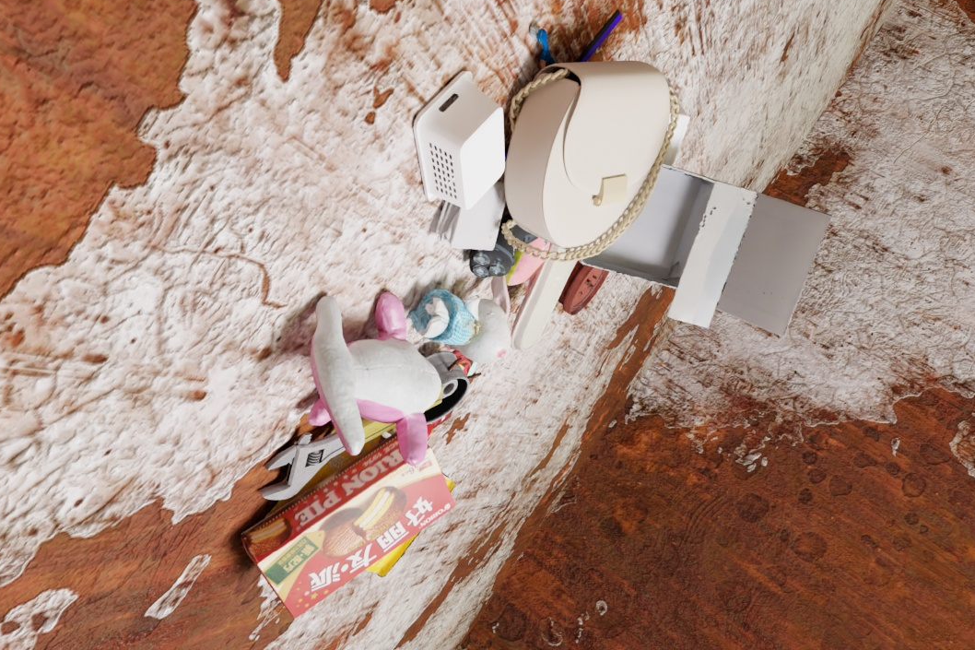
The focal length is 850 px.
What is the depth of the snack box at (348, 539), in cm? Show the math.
Edge pixels: (264, 578), (438, 463)
Actual size: about 24.8 cm
Apparent size = sqrt((438 - 264)^2 + (578 - 463)^2) = 209 px
Distance = focal length * actual size / apparent size = 850 * 24.8 / 209 = 100.9 cm
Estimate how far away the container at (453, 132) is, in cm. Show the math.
Edge pixels: (465, 70), (465, 210)
Actual size: about 13.5 cm
Apparent size = 210 - 70 = 140 px
Distance = focal length * actual size / apparent size = 850 * 13.5 / 140 = 82.0 cm
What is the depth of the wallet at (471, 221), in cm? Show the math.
Edge pixels: (435, 216), (502, 216)
Actual size: about 7.5 cm
Apparent size = 502 - 435 = 67 px
Distance = focal length * actual size / apparent size = 850 * 7.5 / 67 = 95.1 cm
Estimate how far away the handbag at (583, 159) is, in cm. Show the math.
Edge pixels: (589, 63), (589, 259)
Actual size: about 22.3 cm
Apparent size = 259 - 63 = 196 px
Distance = focal length * actual size / apparent size = 850 * 22.3 / 196 = 96.7 cm
